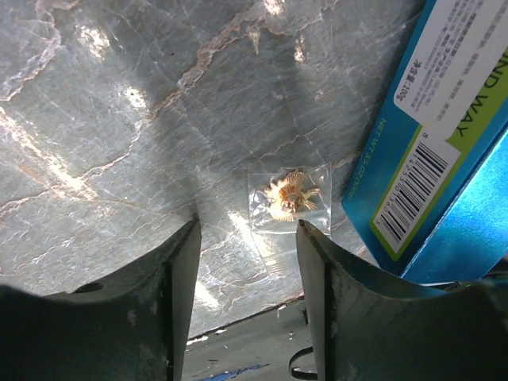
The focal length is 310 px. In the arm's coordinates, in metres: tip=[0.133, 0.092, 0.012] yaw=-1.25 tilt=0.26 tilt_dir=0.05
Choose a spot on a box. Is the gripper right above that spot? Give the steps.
Box: at (425, 196)
Going straight down, the gripper lands at: (247, 220)
Offset right in the image ≈ 0.055 m
Offset up in the image ≈ 0.043 m
Image right, in the arm's axes = (cos(yaw), sin(yaw)) = (cos(-1.25), sin(-1.25)) = (0.315, -0.949)
Image up, in the arm's axes = (-sin(yaw), cos(yaw)) = (0.949, 0.315)
Move = offset right × image right + offset up × image up = 0.055 × (0.315, -0.949) + 0.043 × (0.949, 0.315) = (0.058, -0.039) m
Goal = tip + move = (0.133, 0.092) + (0.058, -0.039) = (0.191, 0.053) m
Distance to move = √(0.058² + (-0.039)²) = 0.070 m
Lined up (within 0.02 m)? 0.070 ≥ 0.02, so no
